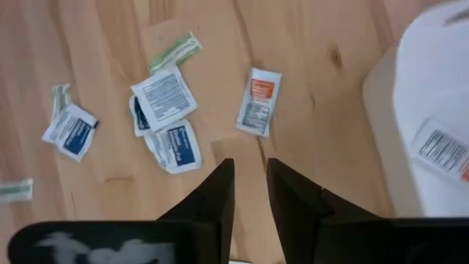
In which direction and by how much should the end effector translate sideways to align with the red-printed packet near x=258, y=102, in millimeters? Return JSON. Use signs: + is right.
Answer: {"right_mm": 13}
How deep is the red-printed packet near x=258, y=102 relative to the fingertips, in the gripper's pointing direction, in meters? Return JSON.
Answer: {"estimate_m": 0.124}
